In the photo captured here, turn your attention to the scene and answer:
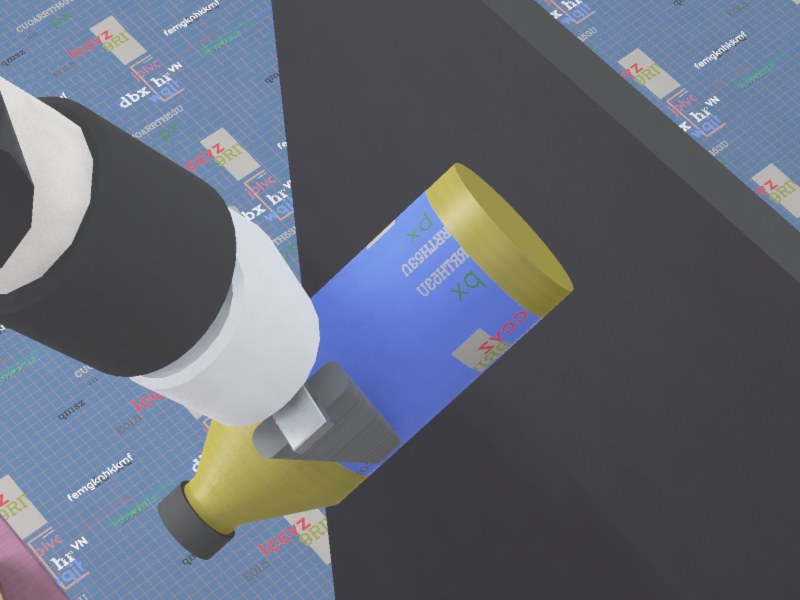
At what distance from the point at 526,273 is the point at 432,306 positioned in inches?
1.44

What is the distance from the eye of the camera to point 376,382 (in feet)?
2.678

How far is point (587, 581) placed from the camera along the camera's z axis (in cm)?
141.8

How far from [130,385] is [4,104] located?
1.580 metres

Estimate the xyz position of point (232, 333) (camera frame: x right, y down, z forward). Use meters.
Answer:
(-0.056, 0.011, 0.729)

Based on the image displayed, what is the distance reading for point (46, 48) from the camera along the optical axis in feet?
8.039

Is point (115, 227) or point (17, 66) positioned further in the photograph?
point (17, 66)

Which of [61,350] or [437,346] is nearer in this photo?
[61,350]

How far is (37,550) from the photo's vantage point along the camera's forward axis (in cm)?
210.3

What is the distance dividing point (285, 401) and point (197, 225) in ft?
0.270

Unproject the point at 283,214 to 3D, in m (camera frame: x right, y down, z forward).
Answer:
(-0.123, -0.090, 2.317)

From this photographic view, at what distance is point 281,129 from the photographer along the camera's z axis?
2379 millimetres

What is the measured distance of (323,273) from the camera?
58.97 inches

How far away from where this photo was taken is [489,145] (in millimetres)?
1166

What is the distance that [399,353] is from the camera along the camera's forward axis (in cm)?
81.3

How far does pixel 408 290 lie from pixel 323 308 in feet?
0.122

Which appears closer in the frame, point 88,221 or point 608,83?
point 88,221
